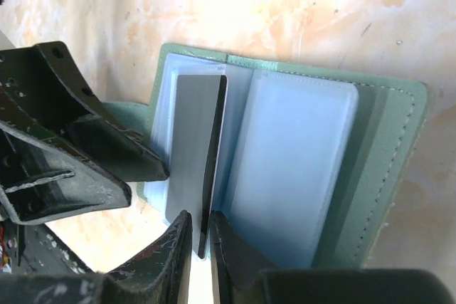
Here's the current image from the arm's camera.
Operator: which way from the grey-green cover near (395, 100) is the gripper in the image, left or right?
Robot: left
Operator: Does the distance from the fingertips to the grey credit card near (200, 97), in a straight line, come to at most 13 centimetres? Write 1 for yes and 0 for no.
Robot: 1
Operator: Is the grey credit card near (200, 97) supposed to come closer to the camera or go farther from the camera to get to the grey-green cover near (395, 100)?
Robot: closer
